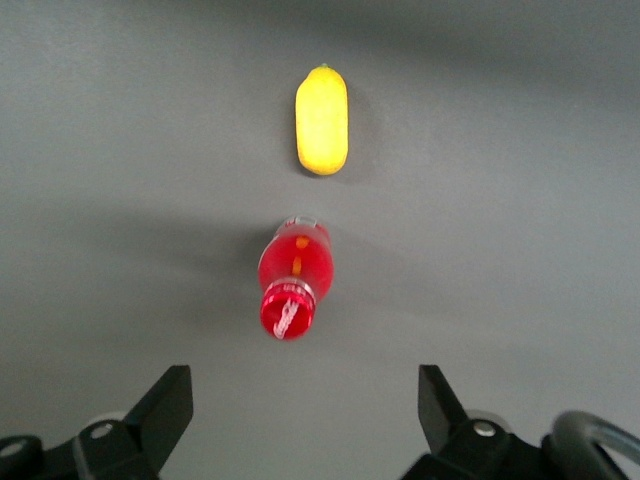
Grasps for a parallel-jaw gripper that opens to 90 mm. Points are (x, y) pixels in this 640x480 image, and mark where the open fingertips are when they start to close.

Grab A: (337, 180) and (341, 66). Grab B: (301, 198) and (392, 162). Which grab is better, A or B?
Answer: A

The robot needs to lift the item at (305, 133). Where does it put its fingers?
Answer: [[284, 124], [357, 123]]

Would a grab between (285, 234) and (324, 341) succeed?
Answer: Yes

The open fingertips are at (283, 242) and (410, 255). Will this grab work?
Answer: No

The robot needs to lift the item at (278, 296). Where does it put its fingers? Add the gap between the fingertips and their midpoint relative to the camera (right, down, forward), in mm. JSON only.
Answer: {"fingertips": [[247, 278], [335, 289]], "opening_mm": 49, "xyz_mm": [-18, 24, 211]}

